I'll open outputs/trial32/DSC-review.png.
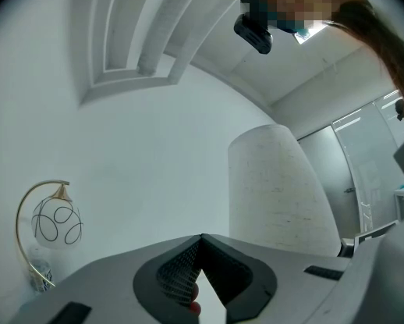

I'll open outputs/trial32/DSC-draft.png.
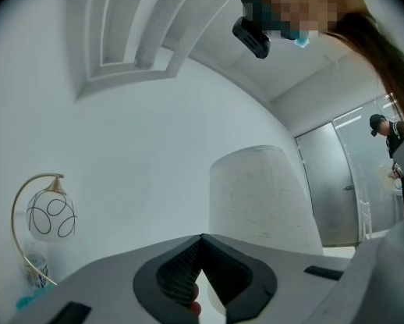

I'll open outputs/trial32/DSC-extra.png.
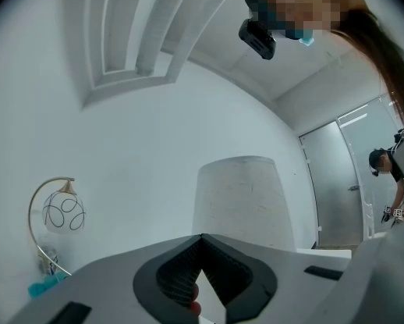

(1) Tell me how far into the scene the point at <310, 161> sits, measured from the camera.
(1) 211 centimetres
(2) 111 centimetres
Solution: 1
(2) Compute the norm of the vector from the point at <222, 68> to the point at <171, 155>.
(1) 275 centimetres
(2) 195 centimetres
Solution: 2
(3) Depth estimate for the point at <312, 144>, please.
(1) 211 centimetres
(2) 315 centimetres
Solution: 1
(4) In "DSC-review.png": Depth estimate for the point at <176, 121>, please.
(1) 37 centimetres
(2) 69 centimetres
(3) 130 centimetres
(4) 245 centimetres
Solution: 2
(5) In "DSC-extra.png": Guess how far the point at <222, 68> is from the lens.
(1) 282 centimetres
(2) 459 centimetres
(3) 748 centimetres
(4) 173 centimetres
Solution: 4
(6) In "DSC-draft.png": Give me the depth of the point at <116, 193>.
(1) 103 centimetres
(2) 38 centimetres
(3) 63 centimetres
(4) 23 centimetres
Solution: 2
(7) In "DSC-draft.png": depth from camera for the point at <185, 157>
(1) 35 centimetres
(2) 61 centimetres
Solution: 2
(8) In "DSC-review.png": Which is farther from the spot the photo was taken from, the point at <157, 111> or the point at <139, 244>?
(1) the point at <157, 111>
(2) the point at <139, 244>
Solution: 1
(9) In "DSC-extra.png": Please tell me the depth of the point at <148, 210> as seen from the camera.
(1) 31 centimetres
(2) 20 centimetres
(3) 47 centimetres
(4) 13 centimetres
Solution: 3
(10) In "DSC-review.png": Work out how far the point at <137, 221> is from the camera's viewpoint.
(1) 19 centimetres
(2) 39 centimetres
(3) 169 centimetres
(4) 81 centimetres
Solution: 2
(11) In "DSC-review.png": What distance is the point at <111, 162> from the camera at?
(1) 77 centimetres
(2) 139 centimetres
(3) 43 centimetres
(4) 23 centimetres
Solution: 3
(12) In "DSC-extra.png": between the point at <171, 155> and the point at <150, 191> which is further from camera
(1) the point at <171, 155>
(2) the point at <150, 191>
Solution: 1
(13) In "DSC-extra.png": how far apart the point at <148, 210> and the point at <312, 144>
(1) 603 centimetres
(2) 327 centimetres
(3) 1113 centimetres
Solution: 2
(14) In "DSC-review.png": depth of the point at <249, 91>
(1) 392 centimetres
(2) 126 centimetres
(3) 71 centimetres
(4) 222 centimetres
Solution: 4
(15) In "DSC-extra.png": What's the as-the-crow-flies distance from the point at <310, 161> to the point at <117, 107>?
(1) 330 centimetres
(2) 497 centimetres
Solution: 1
